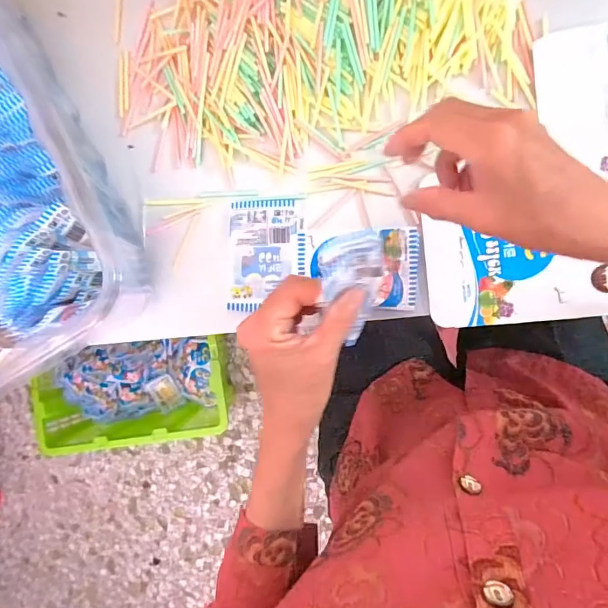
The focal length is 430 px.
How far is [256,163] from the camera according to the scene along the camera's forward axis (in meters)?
0.414

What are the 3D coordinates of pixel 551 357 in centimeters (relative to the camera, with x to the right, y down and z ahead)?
(27.2, 5.9, 47.0)

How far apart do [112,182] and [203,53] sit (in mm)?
155

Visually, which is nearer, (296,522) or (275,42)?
(296,522)

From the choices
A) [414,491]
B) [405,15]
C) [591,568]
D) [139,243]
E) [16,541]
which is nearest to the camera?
[591,568]

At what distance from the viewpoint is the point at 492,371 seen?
18.94 inches

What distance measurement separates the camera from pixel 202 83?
1.351 ft

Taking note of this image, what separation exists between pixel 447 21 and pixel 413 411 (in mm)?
363

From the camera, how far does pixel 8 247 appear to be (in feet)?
1.101

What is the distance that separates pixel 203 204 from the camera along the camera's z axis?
1.400 feet

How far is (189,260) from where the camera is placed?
435 mm

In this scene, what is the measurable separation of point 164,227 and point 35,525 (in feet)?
3.757

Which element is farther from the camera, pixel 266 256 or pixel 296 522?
pixel 266 256

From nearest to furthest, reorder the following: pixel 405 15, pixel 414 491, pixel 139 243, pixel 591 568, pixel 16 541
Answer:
pixel 591 568 → pixel 414 491 → pixel 405 15 → pixel 139 243 → pixel 16 541

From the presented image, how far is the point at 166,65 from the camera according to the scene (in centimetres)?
42.8

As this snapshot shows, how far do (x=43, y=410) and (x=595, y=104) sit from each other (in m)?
1.172

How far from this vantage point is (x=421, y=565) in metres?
0.240

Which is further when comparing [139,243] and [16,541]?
[16,541]

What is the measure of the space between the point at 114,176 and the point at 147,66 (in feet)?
0.382

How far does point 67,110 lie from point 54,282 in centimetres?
21.4

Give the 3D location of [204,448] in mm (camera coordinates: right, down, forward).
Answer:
(-258, 372, 1105)

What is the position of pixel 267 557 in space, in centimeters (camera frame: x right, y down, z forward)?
(-2.7, 18.5, 31.2)

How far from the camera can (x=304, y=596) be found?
23.9 cm
